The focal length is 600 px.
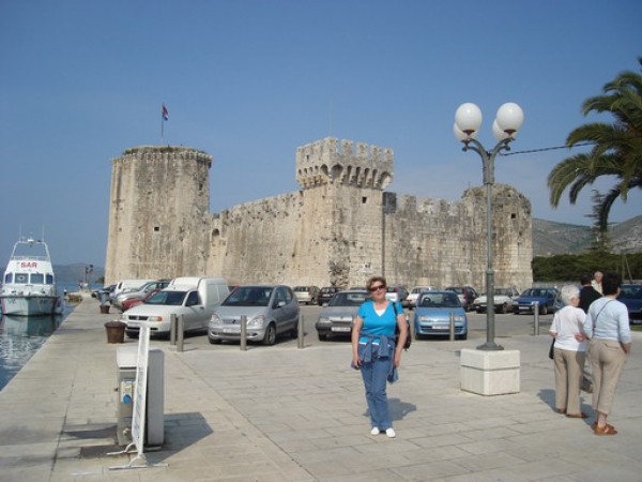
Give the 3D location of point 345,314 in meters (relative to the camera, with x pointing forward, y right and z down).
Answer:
(14.87, 0.60, 1.82)

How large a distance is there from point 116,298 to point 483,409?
84.4 feet

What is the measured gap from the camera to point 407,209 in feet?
116

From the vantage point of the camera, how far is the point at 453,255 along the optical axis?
37.9 m

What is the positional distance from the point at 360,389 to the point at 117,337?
24.6ft

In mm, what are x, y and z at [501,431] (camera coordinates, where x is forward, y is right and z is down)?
(6090, 1835, 1933)

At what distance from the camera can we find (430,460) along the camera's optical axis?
16.7ft

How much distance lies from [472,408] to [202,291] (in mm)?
11034

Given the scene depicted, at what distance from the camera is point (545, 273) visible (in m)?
69.3

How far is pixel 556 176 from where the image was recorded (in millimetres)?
17000

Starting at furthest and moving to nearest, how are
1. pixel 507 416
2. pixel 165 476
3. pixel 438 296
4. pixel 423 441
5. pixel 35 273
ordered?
pixel 35 273
pixel 438 296
pixel 507 416
pixel 423 441
pixel 165 476

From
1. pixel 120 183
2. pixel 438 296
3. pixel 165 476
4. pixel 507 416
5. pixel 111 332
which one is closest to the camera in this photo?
pixel 165 476

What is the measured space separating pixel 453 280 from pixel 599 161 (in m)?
21.6

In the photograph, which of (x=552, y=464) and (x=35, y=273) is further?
(x=35, y=273)

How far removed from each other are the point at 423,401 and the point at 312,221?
24.5m

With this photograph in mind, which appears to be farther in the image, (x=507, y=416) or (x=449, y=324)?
(x=449, y=324)

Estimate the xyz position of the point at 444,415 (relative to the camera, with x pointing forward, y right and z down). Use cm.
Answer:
(679, 140, 197)

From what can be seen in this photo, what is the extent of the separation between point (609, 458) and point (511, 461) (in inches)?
33.6

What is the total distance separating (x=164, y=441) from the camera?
556 cm

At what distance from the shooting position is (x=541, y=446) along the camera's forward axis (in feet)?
18.2

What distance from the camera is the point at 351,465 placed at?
495 centimetres

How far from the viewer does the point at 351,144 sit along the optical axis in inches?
1228
